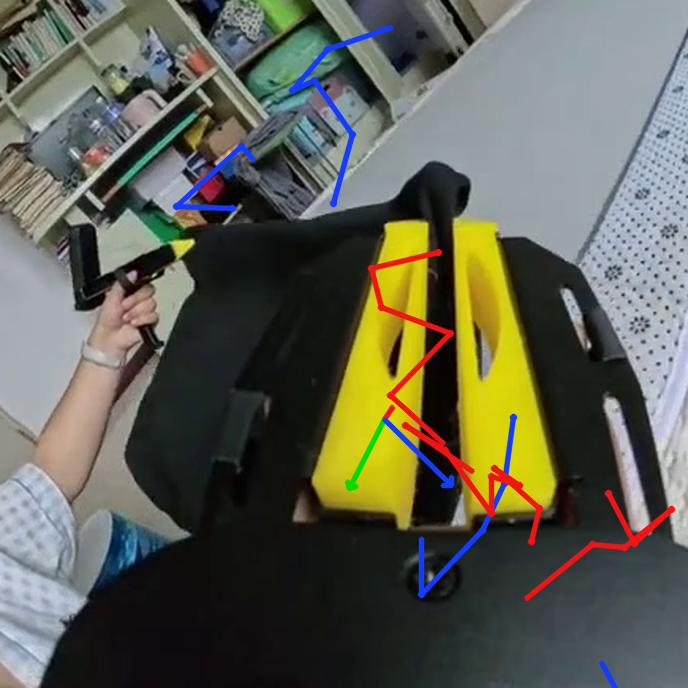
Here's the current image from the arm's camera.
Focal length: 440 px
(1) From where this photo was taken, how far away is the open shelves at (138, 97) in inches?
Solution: 77.4 inches
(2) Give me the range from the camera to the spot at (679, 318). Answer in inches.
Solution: 7.2 inches
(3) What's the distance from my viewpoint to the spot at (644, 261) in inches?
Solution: 8.4 inches
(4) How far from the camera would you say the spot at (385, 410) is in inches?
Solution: 3.0 inches
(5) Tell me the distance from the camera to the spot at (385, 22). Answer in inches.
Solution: 98.8 inches
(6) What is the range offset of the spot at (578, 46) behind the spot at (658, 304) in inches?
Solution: 8.9 inches
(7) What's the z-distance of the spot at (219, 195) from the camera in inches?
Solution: 99.2 inches
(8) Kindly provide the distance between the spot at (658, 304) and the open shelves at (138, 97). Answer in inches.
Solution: 97.4 inches
